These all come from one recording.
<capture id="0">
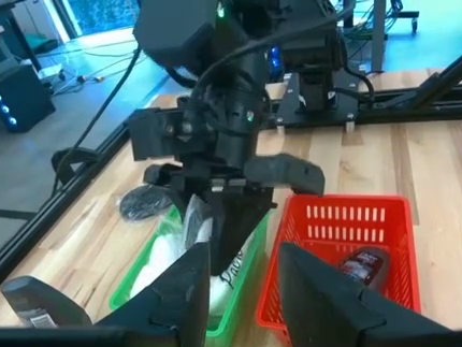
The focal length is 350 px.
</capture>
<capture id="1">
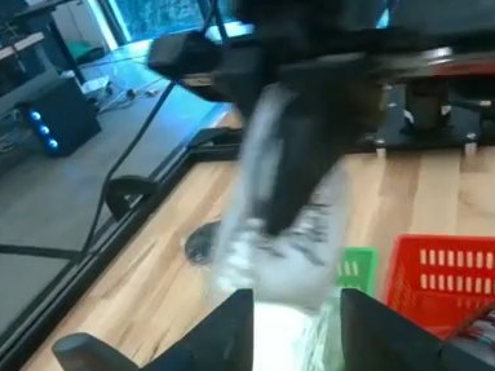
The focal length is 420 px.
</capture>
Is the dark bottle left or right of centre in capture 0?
right
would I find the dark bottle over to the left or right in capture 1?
right
